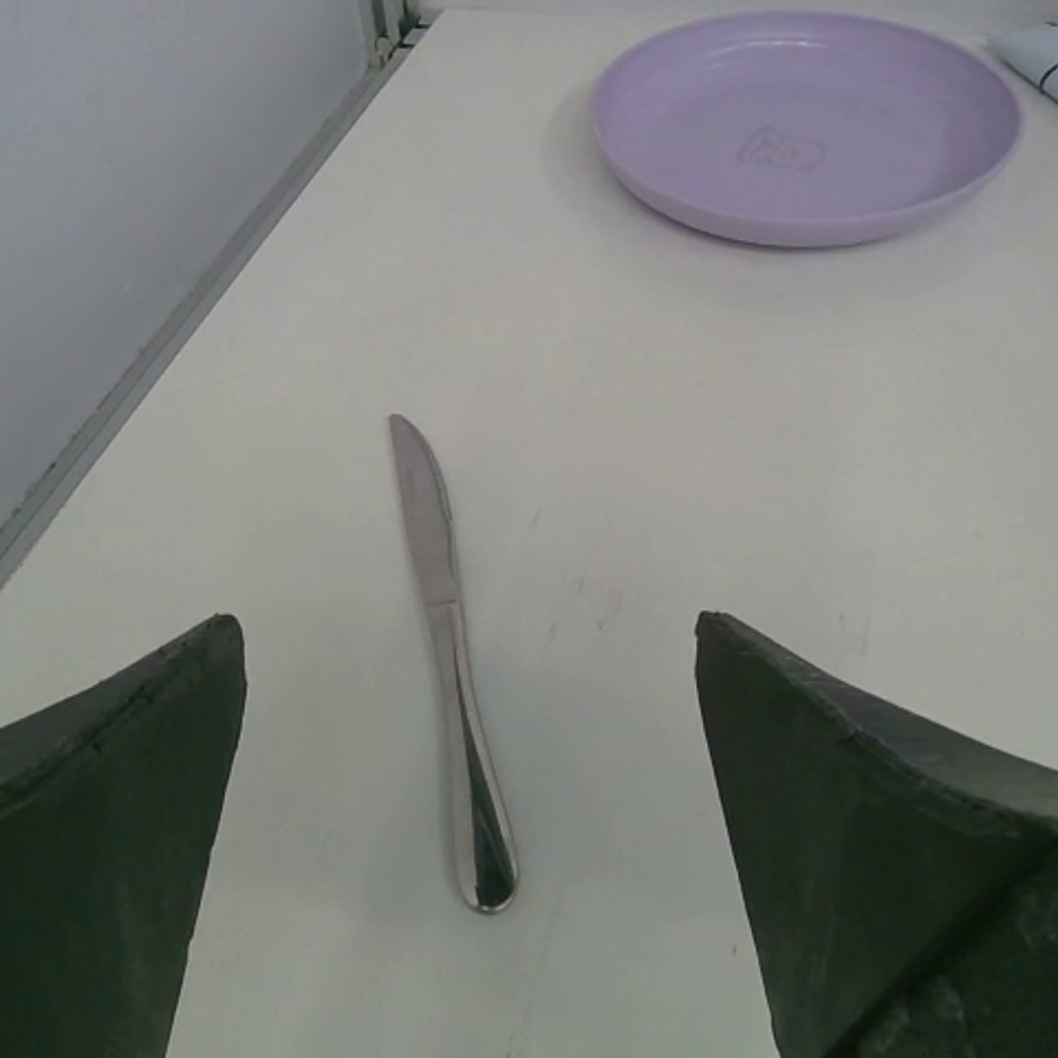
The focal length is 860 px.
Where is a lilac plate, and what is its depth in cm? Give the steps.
Pixel: (774, 131)
Opposite edges: (598, 130), (1019, 130)
Size in pixels = 1019 - 598 = 421 px
True size ~ 19.2 cm
Depth = focal length * true size / size in pixels = 860 * 19.2 / 421 = 39.2 cm
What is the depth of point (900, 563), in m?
0.281
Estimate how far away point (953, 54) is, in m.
0.428
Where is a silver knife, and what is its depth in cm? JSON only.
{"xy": [486, 860], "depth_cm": 23.5}
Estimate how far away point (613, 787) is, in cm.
24.5
